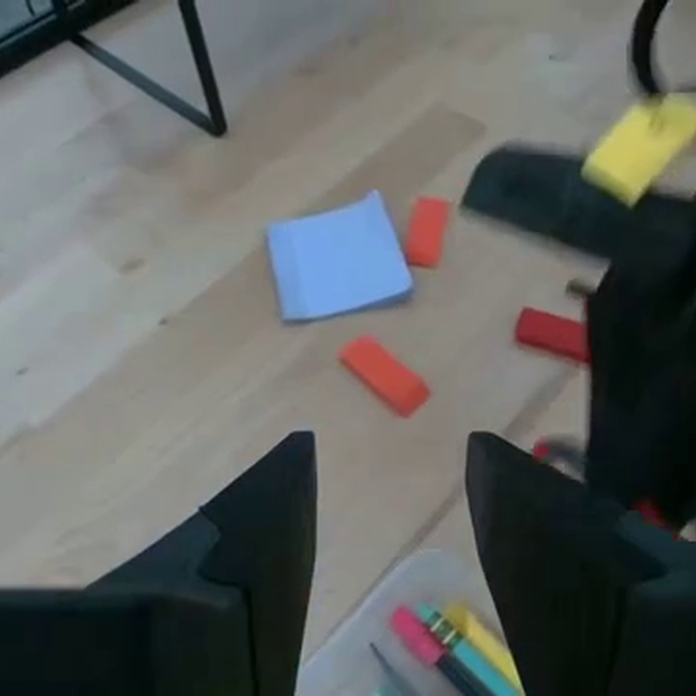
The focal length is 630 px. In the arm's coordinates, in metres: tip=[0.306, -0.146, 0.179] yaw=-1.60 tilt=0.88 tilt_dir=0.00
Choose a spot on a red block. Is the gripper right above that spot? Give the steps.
Red block: at (550, 331)
Going straight down, the gripper lands at: (379, 617)
Offset right in the picture ≈ 0.098 m
Offset up in the picture ≈ 0.143 m
Picture right, in the arm's axes = (cos(yaw), sin(yaw)) = (cos(-1.60), sin(-1.60)) = (-0.029, -1.000)
Picture up, in the arm's axes = (-sin(yaw), cos(yaw)) = (1.000, -0.029)
Move = offset right × picture right + offset up × picture up = 0.098 × (-0.029, -1.000) + 0.143 × (1.000, -0.029) = (0.140, -0.102) m
Goal = tip + move = (0.306, -0.146) + (0.140, -0.102) = (0.446, -0.248) m
Length of the move = √(0.140² + (-0.102)²) = 0.173 m
Lined up (within 0.02 m)? 0.173 ≥ 0.02, so no
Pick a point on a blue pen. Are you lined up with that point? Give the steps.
Blue pen: at (468, 656)
Going straight down, the gripper lands at: (379, 617)
Offset right in the picture ≈ 0.036 m
Offset up in the picture ≈ -0.017 m
Picture right, in the arm's axes = (cos(yaw), sin(yaw)) = (cos(-1.60), sin(-1.60)) = (-0.029, -1.000)
Picture up, in the arm's axes = (-sin(yaw), cos(yaw)) = (1.000, -0.029)
Move = offset right × picture right + offset up × picture up = 0.036 × (-0.029, -1.000) + (-0.017) × (1.000, -0.029) = (-0.018, -0.036) m
Goal = tip + move = (0.306, -0.146) + (-0.018, -0.036) = (0.288, -0.182) m
Length of the move = √((-0.018)² + (-0.036)²) = 0.040 m
Lined up (within 0.02 m)? 0.040 ≥ 0.02, so no
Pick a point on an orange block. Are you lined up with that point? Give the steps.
Orange block: at (368, 360)
Going straight down, the gripper lands at: (379, 617)
Offset right in the picture ≈ -0.002 m
Offset up in the picture ≈ 0.128 m
Picture right, in the arm's axes = (cos(yaw), sin(yaw)) = (cos(-1.60), sin(-1.60)) = (-0.029, -1.000)
Picture up, in the arm's axes = (-sin(yaw), cos(yaw)) = (1.000, -0.029)
Move = offset right × picture right + offset up × picture up = -0.002 × (-0.029, -1.000) + 0.128 × (1.000, -0.029) = (0.128, -0.002) m
Goal = tip + move = (0.306, -0.146) + (0.128, -0.002) = (0.434, -0.148) m
Length of the move = √(0.128² + (-0.002)²) = 0.128 m
Lined up (within 0.02 m)? 0.128 ≥ 0.02, so no
